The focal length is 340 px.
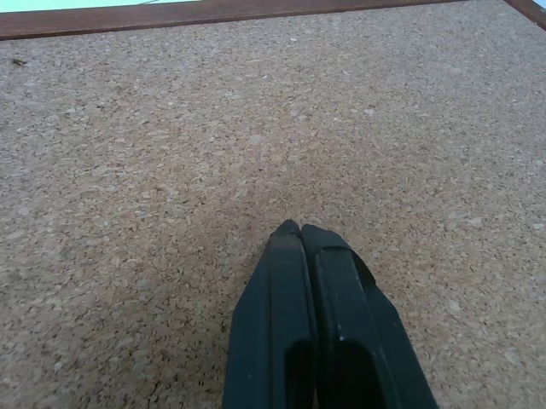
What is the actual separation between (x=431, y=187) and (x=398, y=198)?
15mm

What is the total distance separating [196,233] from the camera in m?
0.102

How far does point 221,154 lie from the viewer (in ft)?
0.394

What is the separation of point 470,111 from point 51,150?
0.171 m

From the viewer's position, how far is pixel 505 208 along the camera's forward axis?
0.122 m

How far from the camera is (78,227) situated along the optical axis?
0.323ft

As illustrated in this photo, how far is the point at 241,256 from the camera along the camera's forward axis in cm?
9.9

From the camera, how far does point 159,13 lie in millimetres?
162

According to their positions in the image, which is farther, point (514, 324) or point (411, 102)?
point (411, 102)

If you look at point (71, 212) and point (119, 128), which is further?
point (119, 128)

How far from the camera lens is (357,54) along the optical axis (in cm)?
16.6

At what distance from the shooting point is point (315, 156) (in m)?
0.125

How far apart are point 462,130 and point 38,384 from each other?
0.168 metres

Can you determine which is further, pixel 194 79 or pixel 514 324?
pixel 194 79

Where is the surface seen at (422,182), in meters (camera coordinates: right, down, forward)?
(0.056, -0.009, 0.124)

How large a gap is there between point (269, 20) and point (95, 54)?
8.6cm

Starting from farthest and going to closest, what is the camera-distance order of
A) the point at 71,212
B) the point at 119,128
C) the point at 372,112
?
the point at 372,112, the point at 119,128, the point at 71,212

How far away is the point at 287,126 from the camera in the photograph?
13.2 cm

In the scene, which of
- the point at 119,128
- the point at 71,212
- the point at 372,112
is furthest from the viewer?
the point at 372,112

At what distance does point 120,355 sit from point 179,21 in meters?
0.149

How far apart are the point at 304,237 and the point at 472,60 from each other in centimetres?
15.8

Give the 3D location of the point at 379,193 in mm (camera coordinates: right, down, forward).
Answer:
(38, -4, 119)

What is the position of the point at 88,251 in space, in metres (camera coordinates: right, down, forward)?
(-0.052, 0.013, 0.095)
